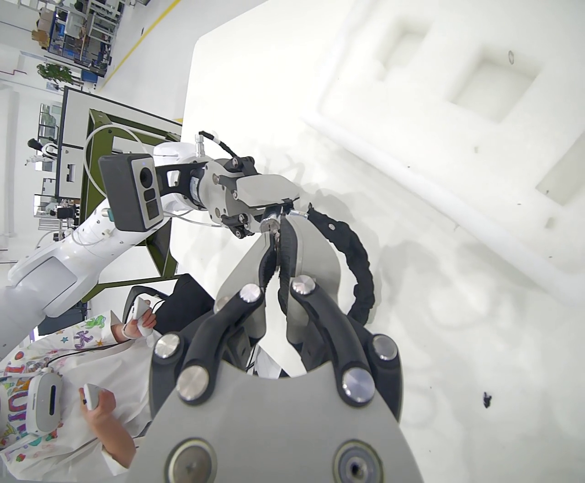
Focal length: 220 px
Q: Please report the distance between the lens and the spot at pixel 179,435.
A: 5 centimeters
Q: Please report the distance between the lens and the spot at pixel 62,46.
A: 385 centimeters
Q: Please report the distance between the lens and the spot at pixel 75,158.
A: 154 centimeters
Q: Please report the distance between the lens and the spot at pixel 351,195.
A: 27 centimeters
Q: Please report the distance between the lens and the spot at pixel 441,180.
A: 18 centimeters
